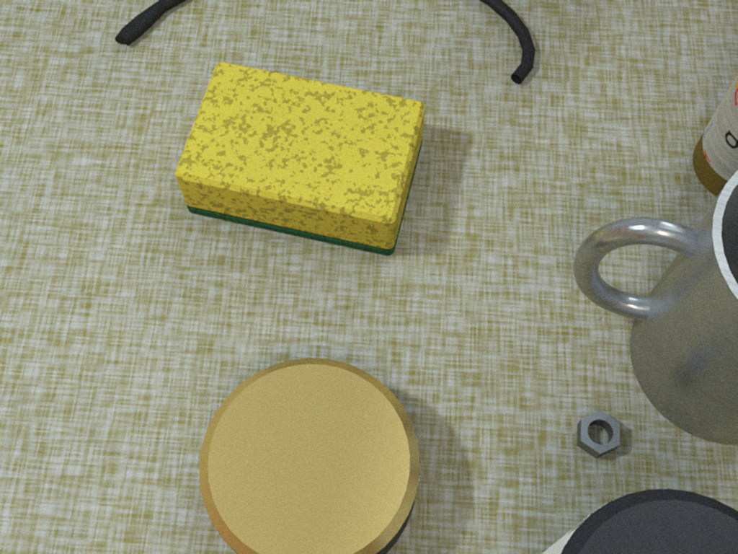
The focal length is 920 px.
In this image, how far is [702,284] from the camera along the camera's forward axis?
0.317 m

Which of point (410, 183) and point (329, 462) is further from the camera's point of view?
point (410, 183)

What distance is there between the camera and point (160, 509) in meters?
0.377

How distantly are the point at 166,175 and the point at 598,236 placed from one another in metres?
0.212

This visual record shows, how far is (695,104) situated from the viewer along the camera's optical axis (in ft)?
1.501

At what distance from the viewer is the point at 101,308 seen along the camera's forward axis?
16.29 inches

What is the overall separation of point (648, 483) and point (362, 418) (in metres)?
0.124

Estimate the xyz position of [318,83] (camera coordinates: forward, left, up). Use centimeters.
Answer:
(42.2, 2.3, 8.9)

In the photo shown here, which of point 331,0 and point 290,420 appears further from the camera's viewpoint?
point 331,0

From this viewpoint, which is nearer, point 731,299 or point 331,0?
point 731,299

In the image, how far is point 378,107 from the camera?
1.365 feet

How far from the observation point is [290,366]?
0.365 metres

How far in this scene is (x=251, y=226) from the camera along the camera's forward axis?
0.430 meters

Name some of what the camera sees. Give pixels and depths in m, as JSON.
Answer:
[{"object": "mug", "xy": [680, 314], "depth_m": 0.340}, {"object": "sponge", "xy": [302, 157], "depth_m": 0.405}]

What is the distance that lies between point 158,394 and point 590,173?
0.226 m

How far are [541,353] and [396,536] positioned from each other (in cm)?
10.8

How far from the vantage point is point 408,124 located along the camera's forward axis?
412 millimetres

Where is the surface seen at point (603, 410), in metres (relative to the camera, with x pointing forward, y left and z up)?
(0.394, -0.100, -0.057)
